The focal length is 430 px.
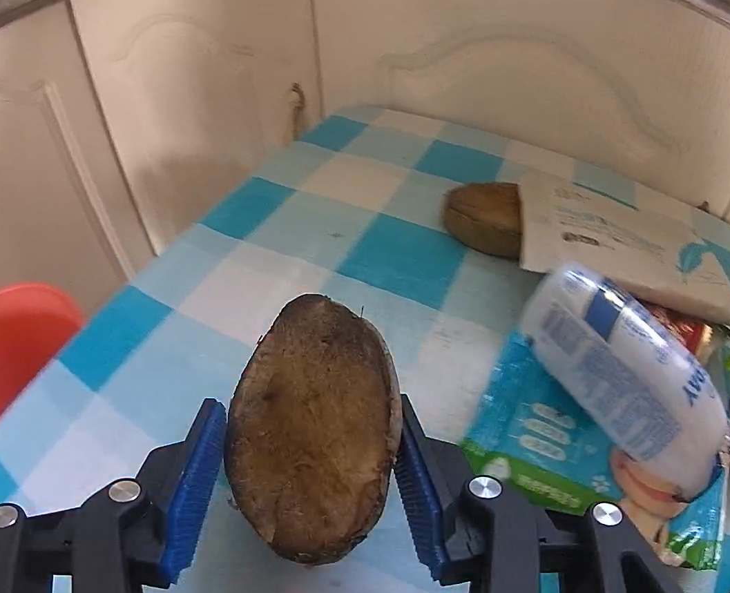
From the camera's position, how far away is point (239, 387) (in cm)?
12.1

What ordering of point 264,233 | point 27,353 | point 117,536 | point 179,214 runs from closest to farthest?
point 117,536, point 264,233, point 27,353, point 179,214

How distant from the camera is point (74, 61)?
18.20 inches

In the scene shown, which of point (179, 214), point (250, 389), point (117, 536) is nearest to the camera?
point (117, 536)

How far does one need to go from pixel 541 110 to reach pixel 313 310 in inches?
11.25

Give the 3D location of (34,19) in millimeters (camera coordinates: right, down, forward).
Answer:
(-447, -402, 365)

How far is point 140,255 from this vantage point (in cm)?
75.6

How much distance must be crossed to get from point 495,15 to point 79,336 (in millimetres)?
353

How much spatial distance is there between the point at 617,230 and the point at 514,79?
174mm

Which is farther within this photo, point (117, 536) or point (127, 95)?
point (127, 95)

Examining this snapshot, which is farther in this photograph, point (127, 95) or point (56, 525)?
point (127, 95)

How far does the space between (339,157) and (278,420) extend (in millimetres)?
226

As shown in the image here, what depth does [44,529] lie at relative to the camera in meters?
0.058

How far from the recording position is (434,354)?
17.8cm

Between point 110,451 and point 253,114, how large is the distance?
1.325 ft

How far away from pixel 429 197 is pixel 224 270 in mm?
132

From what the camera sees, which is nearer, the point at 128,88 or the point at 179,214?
the point at 128,88

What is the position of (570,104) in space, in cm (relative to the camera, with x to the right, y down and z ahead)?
(16.9, -15.2, 28.9)

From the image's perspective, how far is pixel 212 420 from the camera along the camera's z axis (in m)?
0.104

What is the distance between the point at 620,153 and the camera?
0.963 feet

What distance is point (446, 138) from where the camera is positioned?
1.039 feet

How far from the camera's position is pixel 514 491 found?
0.079 m

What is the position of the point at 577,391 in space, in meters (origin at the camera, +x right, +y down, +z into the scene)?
(0.074, 0.032, 0.132)
